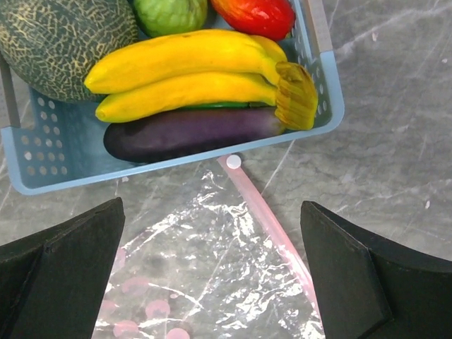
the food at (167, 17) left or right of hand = left
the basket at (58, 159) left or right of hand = left
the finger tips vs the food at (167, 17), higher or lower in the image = lower
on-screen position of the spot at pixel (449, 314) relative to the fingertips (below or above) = below
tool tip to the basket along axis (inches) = 5.3
